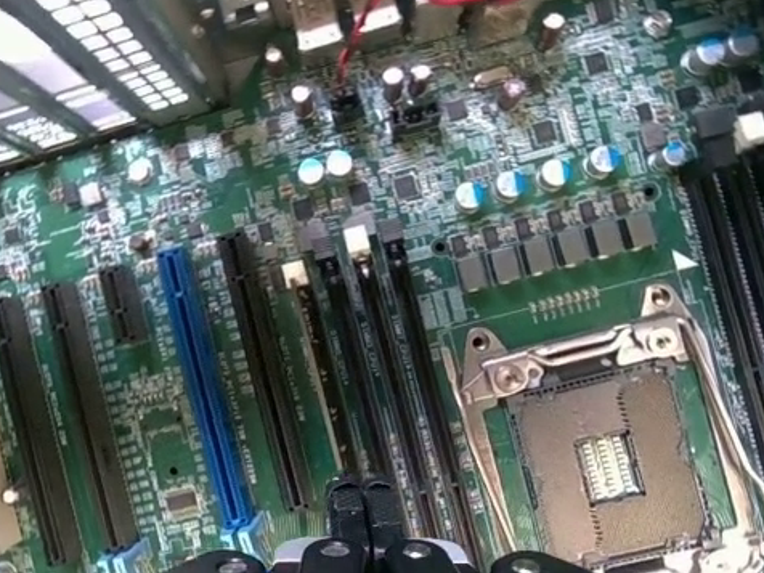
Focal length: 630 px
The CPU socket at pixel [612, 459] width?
Around 48 mm, I'd say.

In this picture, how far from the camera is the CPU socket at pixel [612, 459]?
195 mm.

